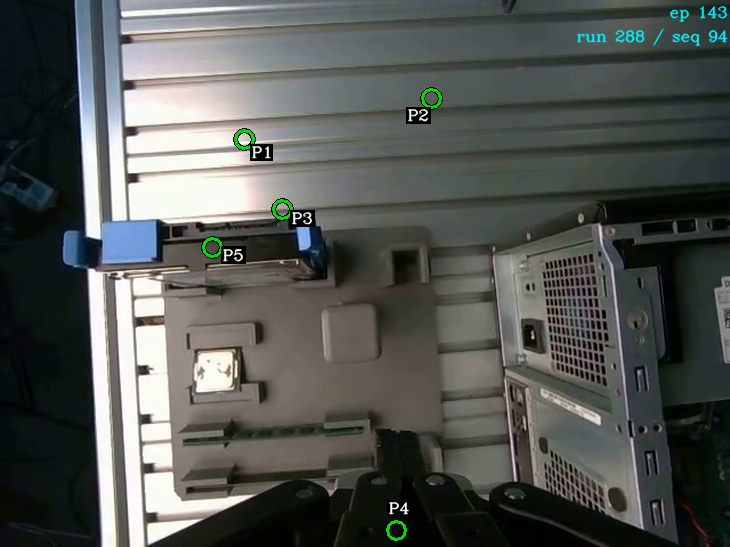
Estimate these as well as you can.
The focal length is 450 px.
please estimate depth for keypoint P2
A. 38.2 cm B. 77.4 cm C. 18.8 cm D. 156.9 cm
A.
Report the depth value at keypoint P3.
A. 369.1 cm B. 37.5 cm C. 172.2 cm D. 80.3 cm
B.
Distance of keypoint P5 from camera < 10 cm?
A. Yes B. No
B.
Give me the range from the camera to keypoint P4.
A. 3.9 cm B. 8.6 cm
B.
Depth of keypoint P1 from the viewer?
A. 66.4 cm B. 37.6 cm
B.
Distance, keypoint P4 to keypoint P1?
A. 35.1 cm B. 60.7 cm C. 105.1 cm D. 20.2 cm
A.
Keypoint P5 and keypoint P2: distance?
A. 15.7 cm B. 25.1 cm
B.
